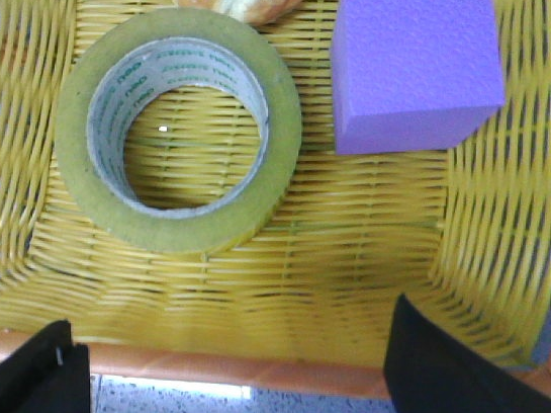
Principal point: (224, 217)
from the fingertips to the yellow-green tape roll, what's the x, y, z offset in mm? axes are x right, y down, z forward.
(-31, -109, 115)
